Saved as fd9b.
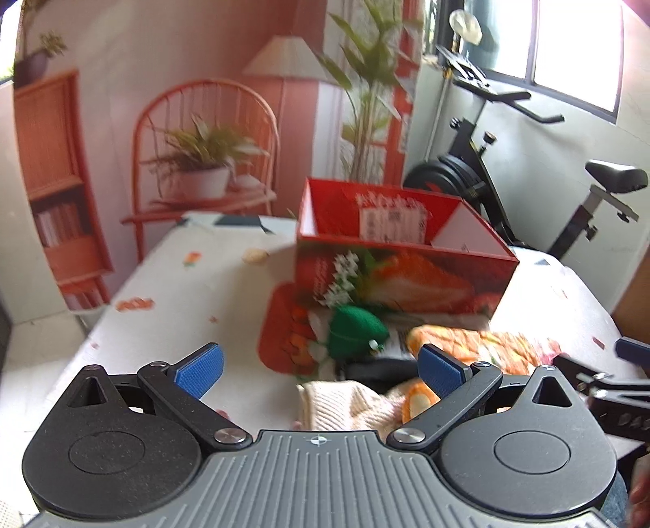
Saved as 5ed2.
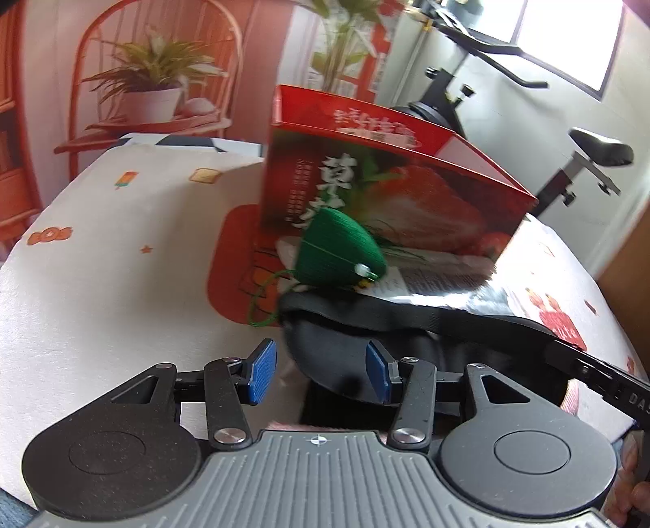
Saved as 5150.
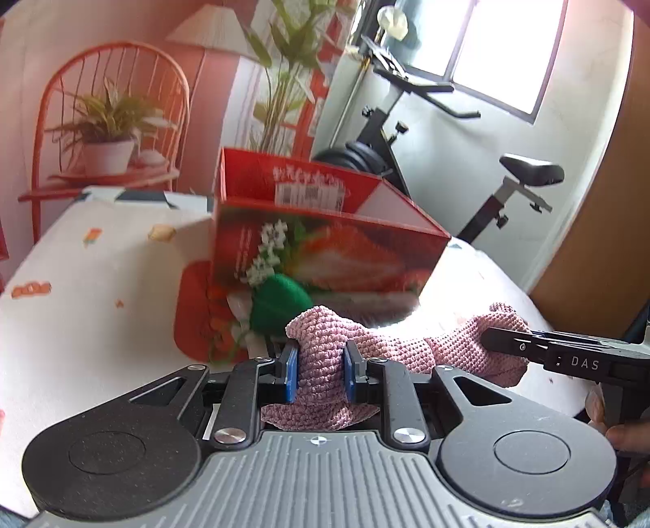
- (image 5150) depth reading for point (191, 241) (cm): 43.5
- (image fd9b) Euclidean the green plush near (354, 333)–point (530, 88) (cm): 149.6
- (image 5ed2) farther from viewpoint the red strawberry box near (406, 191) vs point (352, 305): red strawberry box near (406, 191)
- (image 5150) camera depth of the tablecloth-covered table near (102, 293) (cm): 29.6
